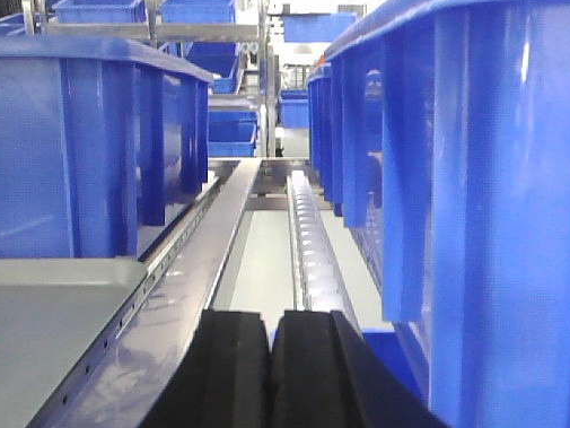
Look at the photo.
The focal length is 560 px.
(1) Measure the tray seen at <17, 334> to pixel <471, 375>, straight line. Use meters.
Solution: 0.236 m.
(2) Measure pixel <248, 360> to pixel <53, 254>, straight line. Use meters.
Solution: 0.338 m.
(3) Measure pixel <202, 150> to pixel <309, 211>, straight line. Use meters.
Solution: 0.175 m.
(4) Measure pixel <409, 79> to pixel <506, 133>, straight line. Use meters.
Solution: 0.100 m.
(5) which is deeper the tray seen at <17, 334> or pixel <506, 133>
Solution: The tray seen at <17, 334>.
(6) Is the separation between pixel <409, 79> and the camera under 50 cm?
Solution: Yep.
